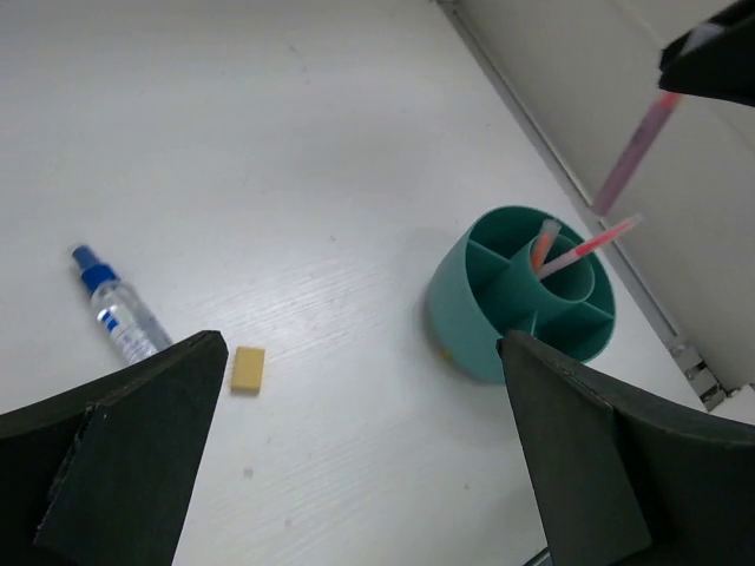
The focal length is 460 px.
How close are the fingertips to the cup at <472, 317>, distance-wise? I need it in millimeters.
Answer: Estimated at 224 millimetres.
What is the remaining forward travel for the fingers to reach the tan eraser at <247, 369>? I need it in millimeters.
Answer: 96 millimetres or so.
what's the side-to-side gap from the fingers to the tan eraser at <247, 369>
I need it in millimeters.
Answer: 98 millimetres to the left, more or less.
